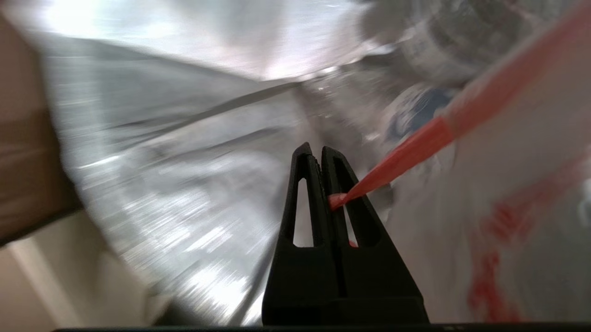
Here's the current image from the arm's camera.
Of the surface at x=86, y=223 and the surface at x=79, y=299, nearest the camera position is the surface at x=86, y=223.
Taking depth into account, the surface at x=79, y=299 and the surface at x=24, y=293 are 16.3 cm apart.
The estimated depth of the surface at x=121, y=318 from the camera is 81.2 cm.
